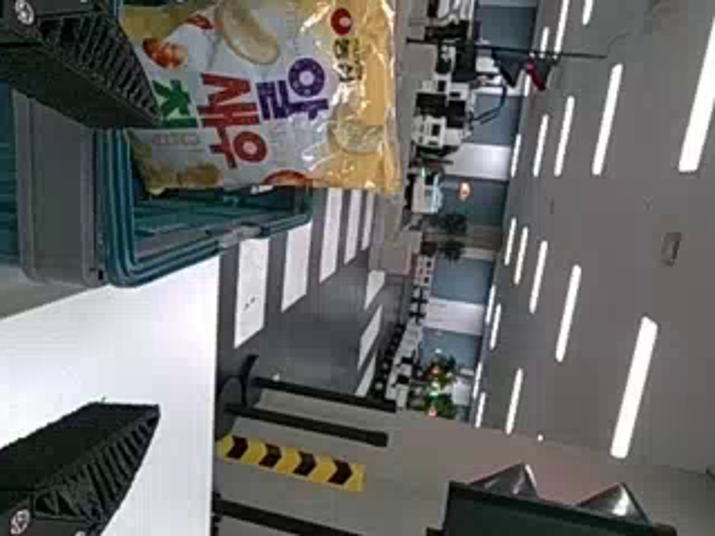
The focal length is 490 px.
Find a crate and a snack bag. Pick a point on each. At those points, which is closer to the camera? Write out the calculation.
Crate: pixel (48, 208), depth: about 19.6 cm
Snack bag: pixel (271, 77), depth: about 35.7 cm
Depths: 19.6 < 35.7
Answer: crate
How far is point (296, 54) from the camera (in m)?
0.348
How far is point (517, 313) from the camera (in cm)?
958.6
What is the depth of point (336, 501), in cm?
248.0
